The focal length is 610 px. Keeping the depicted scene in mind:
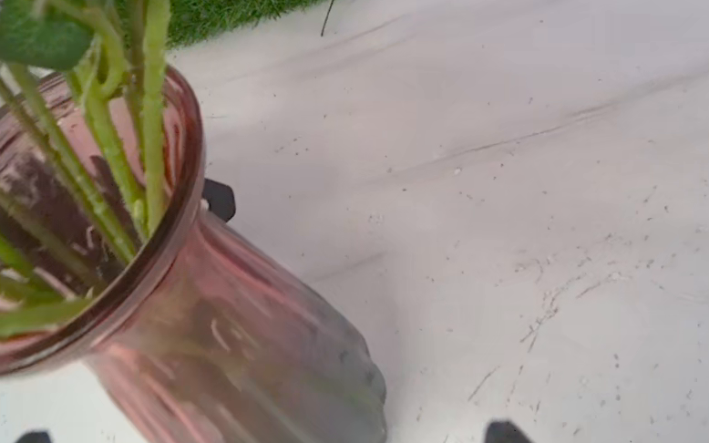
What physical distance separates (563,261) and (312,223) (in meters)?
0.146

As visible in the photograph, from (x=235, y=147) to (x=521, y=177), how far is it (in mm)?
202

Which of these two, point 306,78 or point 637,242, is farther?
point 306,78

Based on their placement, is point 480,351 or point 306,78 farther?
point 306,78

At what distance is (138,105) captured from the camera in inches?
6.09

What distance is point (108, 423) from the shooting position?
1.221ft

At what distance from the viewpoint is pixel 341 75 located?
459 mm

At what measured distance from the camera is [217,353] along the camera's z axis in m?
0.215

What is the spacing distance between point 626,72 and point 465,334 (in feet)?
0.603

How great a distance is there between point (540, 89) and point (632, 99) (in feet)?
0.167

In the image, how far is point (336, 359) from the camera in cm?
27.4

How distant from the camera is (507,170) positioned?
38.5 centimetres

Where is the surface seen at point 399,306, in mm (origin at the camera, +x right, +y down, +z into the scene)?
(22, 41, 362)

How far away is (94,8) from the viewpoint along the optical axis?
0.131m

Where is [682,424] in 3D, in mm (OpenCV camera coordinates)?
(136, 77, 305)

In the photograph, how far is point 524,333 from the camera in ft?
1.113

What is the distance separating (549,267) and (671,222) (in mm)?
63

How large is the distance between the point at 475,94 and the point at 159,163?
29.7 centimetres

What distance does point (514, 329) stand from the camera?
1.122 feet

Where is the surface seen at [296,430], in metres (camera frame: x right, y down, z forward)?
(-0.025, 0.074, 0.254)
